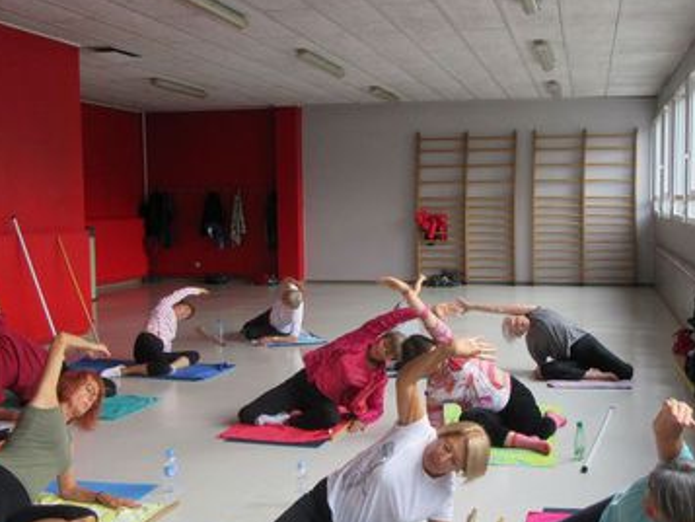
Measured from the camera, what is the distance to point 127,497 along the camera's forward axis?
4.09 metres

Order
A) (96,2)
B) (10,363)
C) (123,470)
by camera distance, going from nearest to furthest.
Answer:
(123,470)
(10,363)
(96,2)

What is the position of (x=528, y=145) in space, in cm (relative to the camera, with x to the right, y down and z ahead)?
(275, -176, 1344)

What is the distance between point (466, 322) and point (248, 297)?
13.5 ft

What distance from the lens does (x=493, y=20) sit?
7659 mm

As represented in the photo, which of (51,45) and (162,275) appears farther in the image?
(162,275)

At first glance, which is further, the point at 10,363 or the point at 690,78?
the point at 690,78

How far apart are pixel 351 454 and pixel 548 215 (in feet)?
30.6

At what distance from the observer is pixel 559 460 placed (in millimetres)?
4448

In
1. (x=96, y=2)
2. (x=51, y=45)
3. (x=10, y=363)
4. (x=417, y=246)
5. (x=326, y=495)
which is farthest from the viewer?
(x=417, y=246)

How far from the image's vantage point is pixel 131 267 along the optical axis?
559 inches

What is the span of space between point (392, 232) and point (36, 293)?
7083mm

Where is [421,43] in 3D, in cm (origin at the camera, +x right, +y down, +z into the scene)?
(73, -212, 873)

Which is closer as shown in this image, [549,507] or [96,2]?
[549,507]

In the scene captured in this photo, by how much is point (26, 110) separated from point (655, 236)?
28.6ft

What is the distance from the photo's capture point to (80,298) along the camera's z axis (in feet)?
27.9

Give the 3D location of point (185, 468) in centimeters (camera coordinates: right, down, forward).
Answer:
(-81, 104, 455)

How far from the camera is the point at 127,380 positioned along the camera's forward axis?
6.85 m

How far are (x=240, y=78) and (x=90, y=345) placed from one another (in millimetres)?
7459

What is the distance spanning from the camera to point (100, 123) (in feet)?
45.3

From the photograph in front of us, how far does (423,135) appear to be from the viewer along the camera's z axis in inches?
545

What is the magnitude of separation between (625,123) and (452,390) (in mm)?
9240

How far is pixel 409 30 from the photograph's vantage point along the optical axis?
26.5 ft
